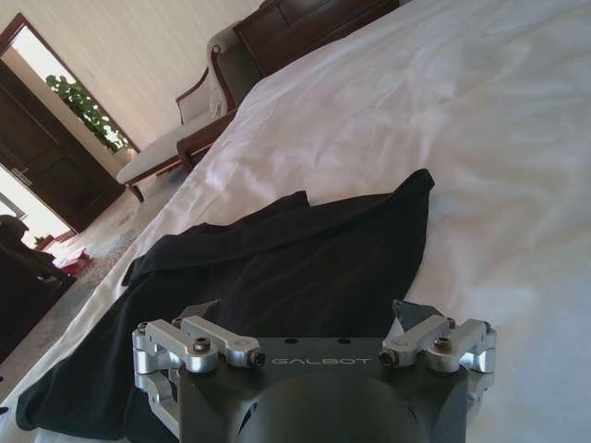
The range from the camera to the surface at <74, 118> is 15.6 feet.
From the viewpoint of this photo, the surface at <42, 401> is 1.3 feet away.
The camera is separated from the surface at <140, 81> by 12.5 feet.
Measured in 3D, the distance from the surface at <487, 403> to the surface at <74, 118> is 18.5 feet.
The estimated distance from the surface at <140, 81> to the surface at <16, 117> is 5.4 feet.
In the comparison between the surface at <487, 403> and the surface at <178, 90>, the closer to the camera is the surface at <487, 403>.
